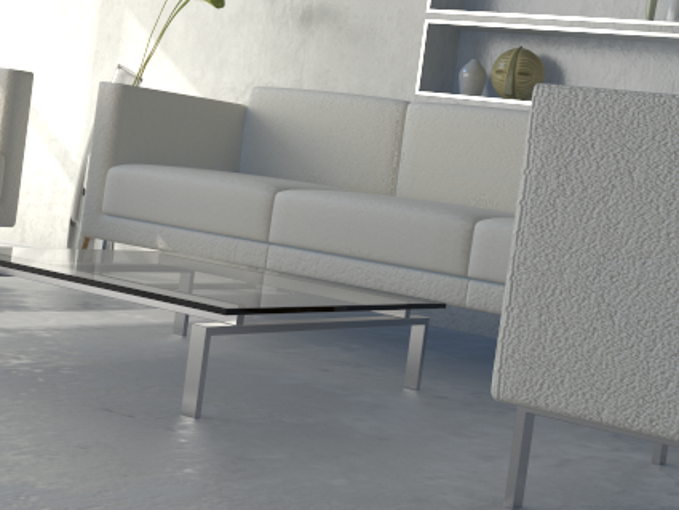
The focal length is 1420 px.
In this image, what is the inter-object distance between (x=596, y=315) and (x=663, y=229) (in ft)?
0.47

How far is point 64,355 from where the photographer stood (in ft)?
9.18

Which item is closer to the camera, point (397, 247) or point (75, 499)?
point (75, 499)

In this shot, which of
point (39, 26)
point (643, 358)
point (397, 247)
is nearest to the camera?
point (643, 358)

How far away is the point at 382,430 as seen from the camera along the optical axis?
8.14ft

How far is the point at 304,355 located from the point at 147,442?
3.85 feet

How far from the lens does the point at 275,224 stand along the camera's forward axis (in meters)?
3.59

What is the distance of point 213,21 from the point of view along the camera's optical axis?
476cm

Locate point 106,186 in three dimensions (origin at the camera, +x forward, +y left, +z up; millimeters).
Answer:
(3903, 649, 191)

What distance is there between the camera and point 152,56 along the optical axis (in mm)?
4900

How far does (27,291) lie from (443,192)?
1190 mm

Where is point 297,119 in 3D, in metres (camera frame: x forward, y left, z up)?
(4.28, 0.13, 0.41)

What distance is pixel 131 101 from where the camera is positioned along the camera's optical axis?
12.9 feet

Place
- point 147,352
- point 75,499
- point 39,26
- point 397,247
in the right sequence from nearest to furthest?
1. point 75,499
2. point 147,352
3. point 397,247
4. point 39,26

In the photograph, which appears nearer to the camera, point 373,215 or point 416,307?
point 416,307

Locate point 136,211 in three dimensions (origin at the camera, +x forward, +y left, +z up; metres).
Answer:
(3.83, 0.55, 0.12)

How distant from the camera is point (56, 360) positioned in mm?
2729

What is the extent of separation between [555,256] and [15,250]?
1317 millimetres

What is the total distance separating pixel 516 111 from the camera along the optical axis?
392 cm

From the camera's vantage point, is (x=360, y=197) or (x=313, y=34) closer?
(x=360, y=197)

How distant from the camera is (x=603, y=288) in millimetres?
1887

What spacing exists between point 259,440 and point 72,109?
3.08 metres

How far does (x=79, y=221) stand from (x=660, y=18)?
1855 mm
